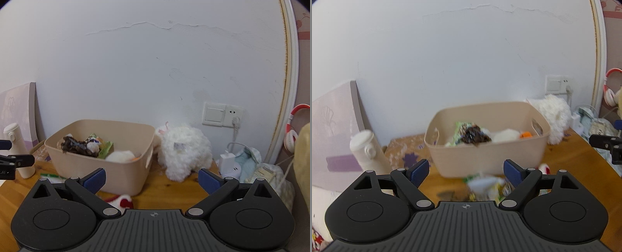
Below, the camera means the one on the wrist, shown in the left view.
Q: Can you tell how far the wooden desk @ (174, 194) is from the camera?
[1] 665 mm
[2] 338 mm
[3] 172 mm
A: [2] 338 mm
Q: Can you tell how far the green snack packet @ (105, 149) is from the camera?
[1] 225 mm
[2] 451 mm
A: [2] 451 mm
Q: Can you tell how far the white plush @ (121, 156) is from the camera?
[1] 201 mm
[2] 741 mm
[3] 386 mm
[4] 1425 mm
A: [3] 386 mm
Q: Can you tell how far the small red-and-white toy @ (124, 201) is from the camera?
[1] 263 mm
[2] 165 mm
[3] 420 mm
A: [1] 263 mm
